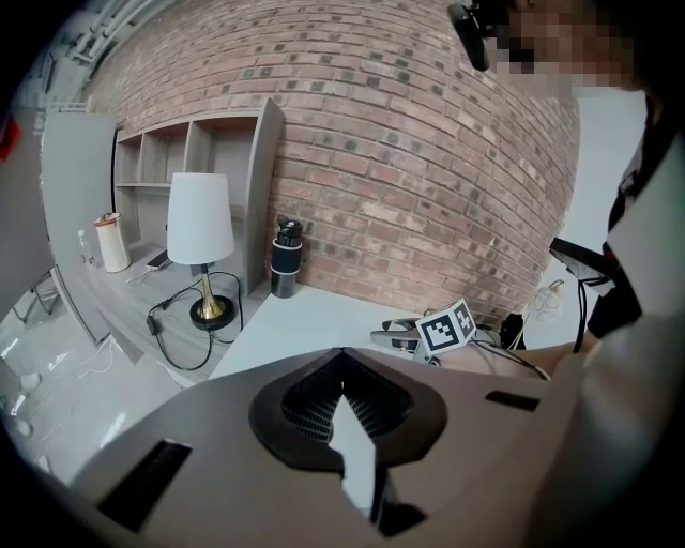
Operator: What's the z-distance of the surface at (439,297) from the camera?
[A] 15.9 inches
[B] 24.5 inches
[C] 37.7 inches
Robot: B
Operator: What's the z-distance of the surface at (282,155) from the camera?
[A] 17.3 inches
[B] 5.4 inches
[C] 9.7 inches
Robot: A
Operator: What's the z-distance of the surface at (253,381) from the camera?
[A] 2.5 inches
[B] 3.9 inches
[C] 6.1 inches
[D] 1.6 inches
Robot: A
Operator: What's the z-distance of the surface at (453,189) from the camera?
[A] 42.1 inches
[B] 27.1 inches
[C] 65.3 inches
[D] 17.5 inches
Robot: D
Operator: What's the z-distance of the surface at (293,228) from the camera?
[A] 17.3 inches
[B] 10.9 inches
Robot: A
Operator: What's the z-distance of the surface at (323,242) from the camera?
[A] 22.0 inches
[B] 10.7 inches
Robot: A
